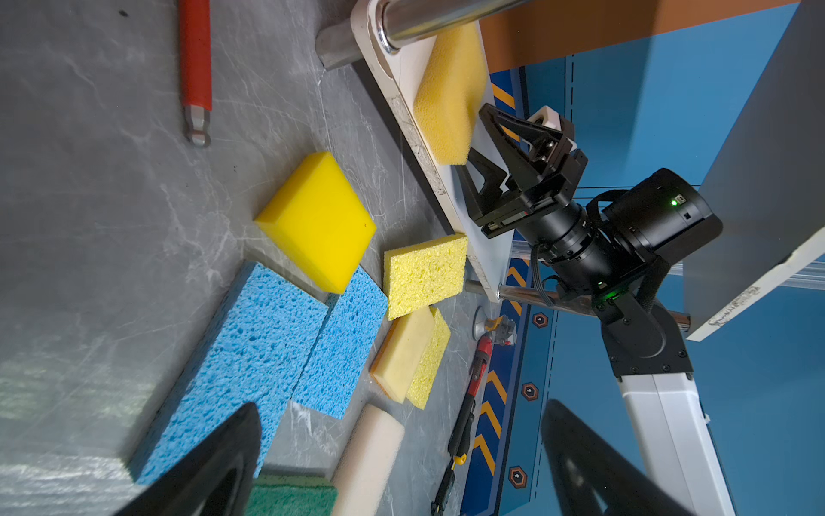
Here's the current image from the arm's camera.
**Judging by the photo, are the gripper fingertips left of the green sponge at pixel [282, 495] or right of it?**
right

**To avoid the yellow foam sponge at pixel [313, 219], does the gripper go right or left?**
right

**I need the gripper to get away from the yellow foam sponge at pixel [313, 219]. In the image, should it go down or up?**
down

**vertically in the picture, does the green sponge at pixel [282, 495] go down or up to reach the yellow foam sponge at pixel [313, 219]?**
up

